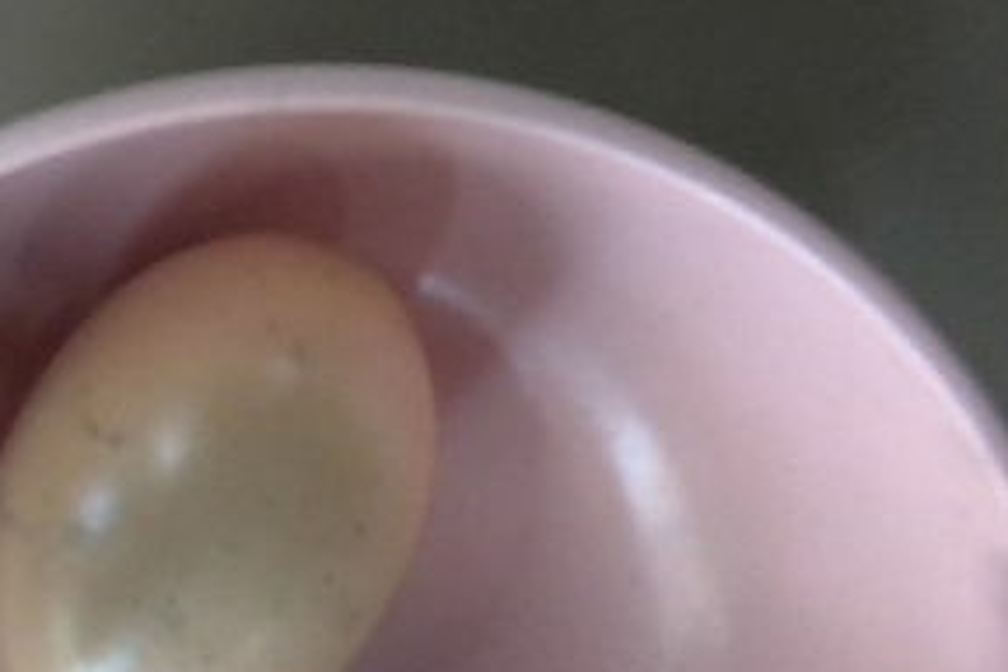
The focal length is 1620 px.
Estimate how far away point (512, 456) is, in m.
0.182
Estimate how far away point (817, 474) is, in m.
0.158
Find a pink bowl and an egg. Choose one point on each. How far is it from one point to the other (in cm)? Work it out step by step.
Pink bowl: pixel (736, 519), depth ≈ 17.0 cm
Egg: pixel (208, 491), depth ≈ 15.7 cm
Difference in the image plane ≈ 5.5 cm
Depth difference = 17.0 - 15.7 = 1.3 cm
Straight-line distance = sqrt(difference in the image plane^2 + depth difference^2) = sqrt(5.5^2 + 1.3^2) = 5.7 cm
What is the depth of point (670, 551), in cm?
17.8
